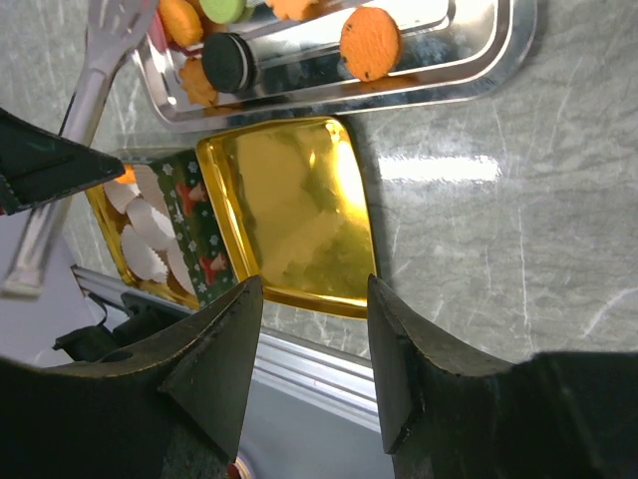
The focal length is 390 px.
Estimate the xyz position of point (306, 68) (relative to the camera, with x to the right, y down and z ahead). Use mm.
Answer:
(-15, -124, 287)

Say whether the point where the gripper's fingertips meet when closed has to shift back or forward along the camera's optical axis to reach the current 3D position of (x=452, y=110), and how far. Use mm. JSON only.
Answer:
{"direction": "forward", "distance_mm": 93}

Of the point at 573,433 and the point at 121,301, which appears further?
the point at 121,301

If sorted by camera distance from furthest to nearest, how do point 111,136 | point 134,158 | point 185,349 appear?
point 111,136 → point 134,158 → point 185,349

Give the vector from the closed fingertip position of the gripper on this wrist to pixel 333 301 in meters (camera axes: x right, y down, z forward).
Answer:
(0.012, 0.043, 0.225)

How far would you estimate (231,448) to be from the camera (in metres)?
0.105

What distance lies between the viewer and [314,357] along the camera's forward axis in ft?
1.428

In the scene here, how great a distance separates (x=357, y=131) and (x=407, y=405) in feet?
0.787

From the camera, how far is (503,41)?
0.680 ft

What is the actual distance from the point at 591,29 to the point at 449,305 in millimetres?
197

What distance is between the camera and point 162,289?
499 millimetres

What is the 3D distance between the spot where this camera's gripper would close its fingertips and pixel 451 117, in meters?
0.157

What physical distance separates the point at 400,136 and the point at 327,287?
166mm

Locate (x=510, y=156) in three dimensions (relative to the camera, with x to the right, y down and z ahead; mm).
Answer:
(111, -49, 234)

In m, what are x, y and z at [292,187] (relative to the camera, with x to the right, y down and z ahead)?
(-0.030, -0.044, 0.345)

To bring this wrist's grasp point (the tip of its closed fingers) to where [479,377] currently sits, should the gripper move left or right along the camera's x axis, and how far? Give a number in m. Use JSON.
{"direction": "right", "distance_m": 0.022}

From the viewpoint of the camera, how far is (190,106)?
375 millimetres

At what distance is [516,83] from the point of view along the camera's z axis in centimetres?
21.7

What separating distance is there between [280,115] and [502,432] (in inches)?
11.56

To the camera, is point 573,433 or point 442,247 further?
point 442,247

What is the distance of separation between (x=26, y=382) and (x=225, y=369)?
2.50 inches

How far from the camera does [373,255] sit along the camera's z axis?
310 millimetres

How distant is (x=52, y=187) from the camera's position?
27.5 cm

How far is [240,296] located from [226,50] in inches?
9.96

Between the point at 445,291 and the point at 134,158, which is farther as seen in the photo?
the point at 134,158

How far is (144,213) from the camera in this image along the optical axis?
45.2 cm

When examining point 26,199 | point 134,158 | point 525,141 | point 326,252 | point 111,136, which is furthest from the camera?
point 111,136
